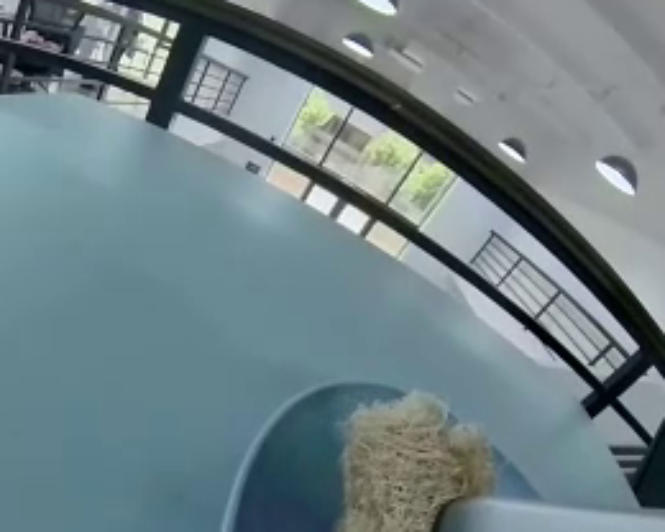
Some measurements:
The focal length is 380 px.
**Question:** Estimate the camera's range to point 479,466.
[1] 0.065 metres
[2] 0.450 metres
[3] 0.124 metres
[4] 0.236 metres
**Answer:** 3

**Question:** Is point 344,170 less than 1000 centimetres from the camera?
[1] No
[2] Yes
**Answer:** 2

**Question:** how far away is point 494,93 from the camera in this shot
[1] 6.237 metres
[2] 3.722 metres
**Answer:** 1

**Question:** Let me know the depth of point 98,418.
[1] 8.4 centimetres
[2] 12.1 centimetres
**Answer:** 2

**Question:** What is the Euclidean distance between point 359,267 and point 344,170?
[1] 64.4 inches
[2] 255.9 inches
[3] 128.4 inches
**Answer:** 2

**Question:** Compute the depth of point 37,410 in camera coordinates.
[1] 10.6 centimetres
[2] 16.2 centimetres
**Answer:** 1

